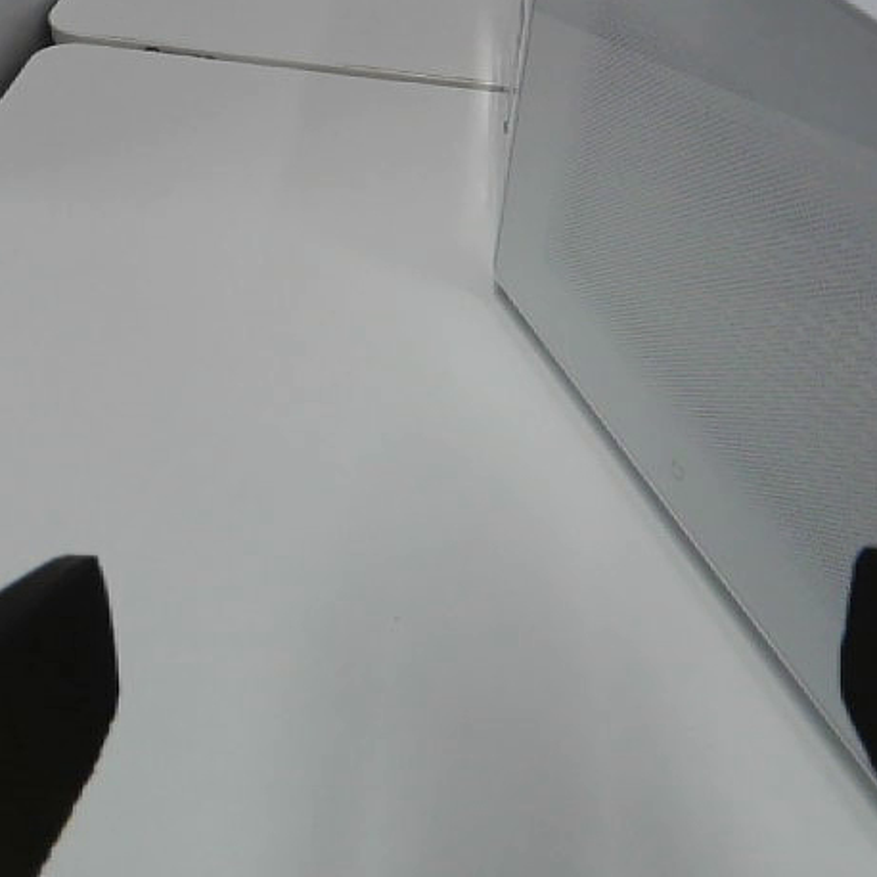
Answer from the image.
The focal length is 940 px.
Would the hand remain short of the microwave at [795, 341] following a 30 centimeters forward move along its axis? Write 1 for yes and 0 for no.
0
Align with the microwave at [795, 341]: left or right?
right
